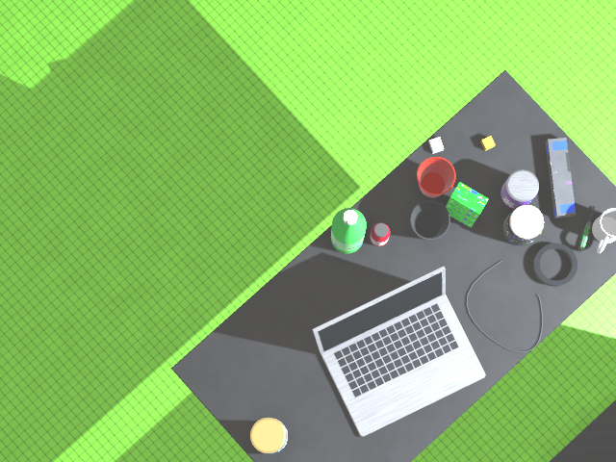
Identify the one closer to the camera: the surface at (442, 41) or the jar at pixel (524, 225).
[A] the jar at pixel (524, 225) [B] the surface at (442, 41)

[A]

Tell me the distance between the laptop at pixel (397, 353) and the bottle at pixel (347, 230).
[A] 0.35m [B] 0.20m

[A]

how far is it the jar at pixel (524, 225) to the cup at pixel (435, 176)
[A] 0.41m [B] 0.25m [C] 0.15m

[B]

